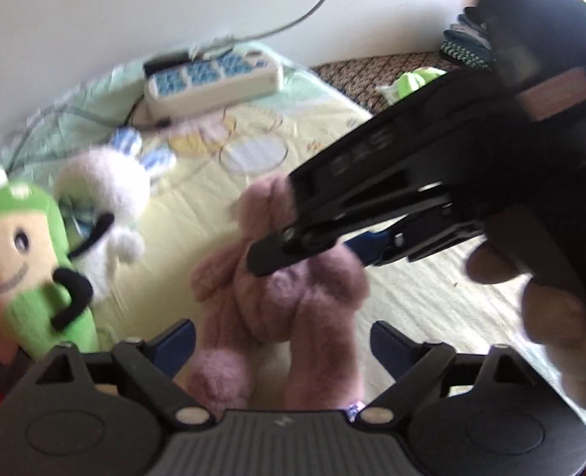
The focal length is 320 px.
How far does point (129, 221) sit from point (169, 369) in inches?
5.32

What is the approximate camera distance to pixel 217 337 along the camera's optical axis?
0.155 m

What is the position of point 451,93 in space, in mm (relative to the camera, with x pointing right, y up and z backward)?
(42, 39, -70)

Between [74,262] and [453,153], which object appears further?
[74,262]

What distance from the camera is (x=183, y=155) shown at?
28.7 cm

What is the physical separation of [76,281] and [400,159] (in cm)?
15.7

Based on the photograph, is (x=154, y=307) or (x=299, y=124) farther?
(x=299, y=124)

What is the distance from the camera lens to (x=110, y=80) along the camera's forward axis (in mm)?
389

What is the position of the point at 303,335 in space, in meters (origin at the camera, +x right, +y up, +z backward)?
(0.005, -0.046, -0.145)

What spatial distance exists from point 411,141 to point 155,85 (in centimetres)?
34.7

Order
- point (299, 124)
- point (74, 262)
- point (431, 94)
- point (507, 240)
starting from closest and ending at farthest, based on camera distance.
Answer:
point (431, 94)
point (507, 240)
point (74, 262)
point (299, 124)

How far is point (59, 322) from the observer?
127mm

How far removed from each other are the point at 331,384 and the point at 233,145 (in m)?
0.236

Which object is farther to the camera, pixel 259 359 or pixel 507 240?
pixel 259 359

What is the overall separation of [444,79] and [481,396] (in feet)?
0.271

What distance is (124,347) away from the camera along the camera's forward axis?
0.085 m

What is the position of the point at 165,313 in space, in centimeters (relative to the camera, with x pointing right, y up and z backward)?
(-8.4, -4.9, -19.1)

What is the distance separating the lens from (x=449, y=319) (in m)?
0.186

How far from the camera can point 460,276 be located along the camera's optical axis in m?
0.206

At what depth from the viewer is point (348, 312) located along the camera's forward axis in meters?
0.151

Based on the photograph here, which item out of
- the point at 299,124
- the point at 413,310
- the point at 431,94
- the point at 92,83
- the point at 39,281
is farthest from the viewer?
the point at 92,83

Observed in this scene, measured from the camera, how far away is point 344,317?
148mm

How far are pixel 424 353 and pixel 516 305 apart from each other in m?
0.157
